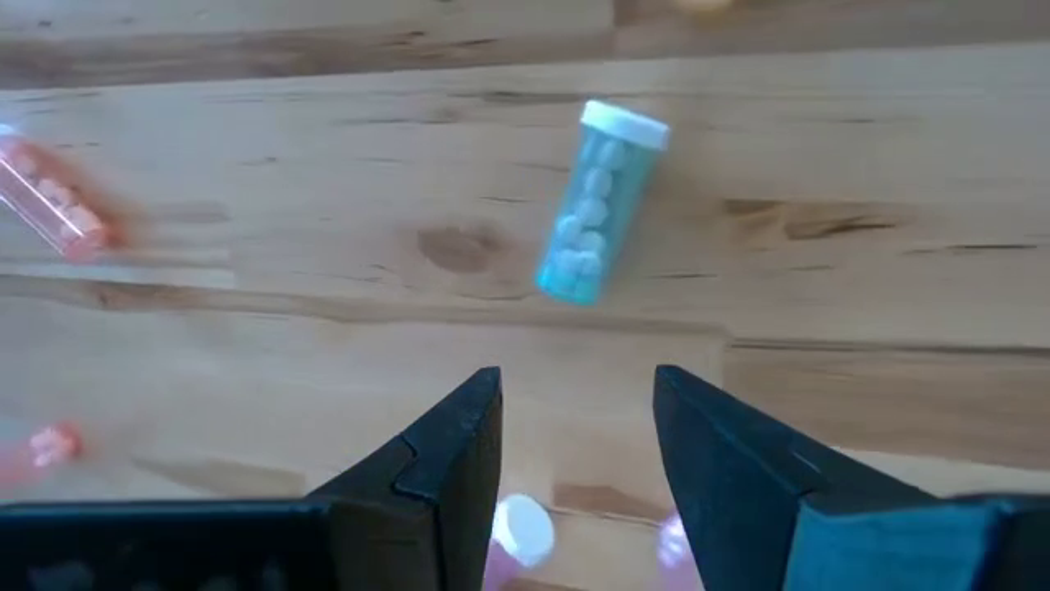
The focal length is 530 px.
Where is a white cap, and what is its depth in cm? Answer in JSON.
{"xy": [629, 125], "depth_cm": 16.6}
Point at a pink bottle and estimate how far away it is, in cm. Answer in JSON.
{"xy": [38, 196], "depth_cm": 24.2}
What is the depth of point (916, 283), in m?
0.17
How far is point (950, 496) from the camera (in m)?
0.18
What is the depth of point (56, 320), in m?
0.28
